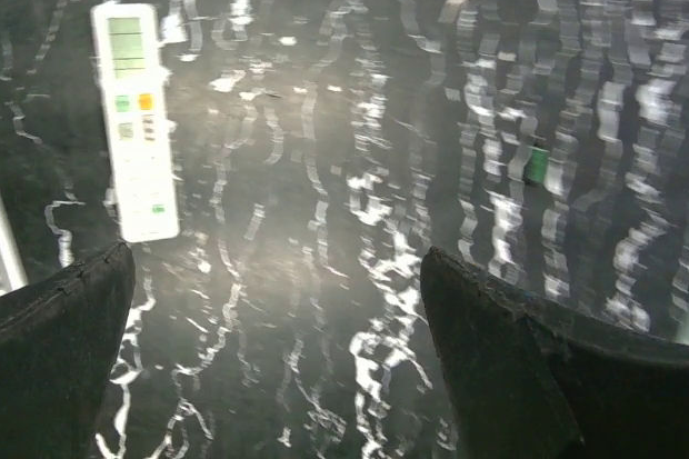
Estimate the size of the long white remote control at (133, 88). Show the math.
Physical size ≈ 14.9 cm
Edge pixels: (122, 4), (153, 240)
Size in pixels = √((153 − 122)² + (240 − 4)²) = 238 px
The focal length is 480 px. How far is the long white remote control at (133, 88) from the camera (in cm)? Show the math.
Distance from the camera = focal length × physical size ÷ size in pixels = 480 × 14.9 ÷ 238 = 30.1 cm
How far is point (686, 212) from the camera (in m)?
0.48
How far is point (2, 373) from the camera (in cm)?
8.0
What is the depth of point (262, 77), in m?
0.34
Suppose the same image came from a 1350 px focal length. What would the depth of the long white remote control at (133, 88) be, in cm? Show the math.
Distance from the camera = focal length × physical size ÷ size in pixels = 1350 × 14.9 ÷ 238 = 84.5 cm
